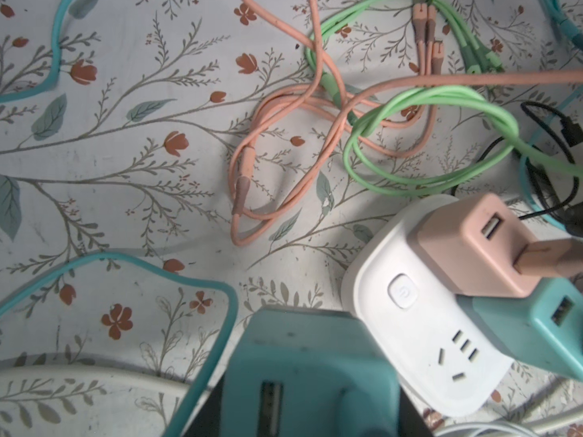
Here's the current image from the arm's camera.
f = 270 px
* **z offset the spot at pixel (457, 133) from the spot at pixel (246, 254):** 3.1 cm
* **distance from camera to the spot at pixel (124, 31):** 19.1 cm
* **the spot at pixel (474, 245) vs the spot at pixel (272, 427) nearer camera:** the spot at pixel (272, 427)
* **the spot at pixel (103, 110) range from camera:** 18.1 cm
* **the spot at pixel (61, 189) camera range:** 17.0 cm
